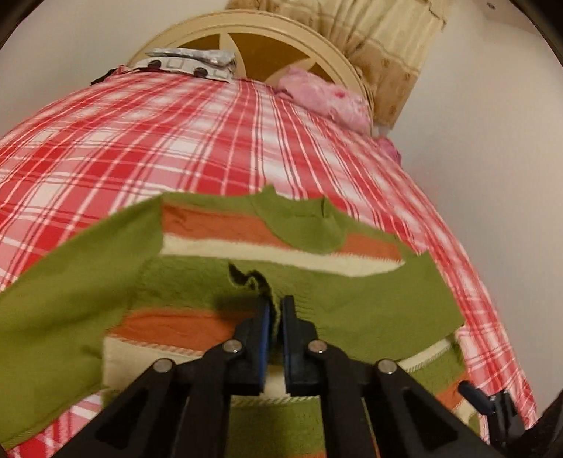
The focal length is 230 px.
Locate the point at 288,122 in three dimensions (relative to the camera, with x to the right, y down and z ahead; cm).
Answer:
(2.6, -35.4, 69.2)

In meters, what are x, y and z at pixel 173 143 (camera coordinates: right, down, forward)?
(-0.181, -0.147, 0.331)

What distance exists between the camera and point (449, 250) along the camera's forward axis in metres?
0.49

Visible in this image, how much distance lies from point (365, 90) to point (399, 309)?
5.619 feet

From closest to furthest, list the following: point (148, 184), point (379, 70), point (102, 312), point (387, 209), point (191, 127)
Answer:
point (102, 312), point (148, 184), point (191, 127), point (387, 209), point (379, 70)

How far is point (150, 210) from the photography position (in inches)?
7.71

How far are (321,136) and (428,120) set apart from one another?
63.30 inches

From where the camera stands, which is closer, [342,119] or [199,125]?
[199,125]

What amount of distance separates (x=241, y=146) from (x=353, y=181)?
0.27 m

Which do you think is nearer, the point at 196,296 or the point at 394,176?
the point at 196,296

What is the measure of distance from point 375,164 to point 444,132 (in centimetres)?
144.2

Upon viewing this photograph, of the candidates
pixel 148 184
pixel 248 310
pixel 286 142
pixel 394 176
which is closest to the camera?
pixel 248 310

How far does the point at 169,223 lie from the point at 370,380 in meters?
0.21

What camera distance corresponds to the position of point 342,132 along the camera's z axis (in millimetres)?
987

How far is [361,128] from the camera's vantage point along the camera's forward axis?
115.2 cm

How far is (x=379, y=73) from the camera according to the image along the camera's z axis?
4.321 feet

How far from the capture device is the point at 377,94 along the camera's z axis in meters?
1.43

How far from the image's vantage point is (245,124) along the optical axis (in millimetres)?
539

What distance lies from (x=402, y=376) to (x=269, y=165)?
38.2 centimetres

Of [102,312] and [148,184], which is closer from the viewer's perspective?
[102,312]

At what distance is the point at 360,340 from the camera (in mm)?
178

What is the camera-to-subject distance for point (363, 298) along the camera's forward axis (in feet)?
0.73

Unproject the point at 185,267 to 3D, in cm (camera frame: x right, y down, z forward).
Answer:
(-7.6, 2.9, 16.4)
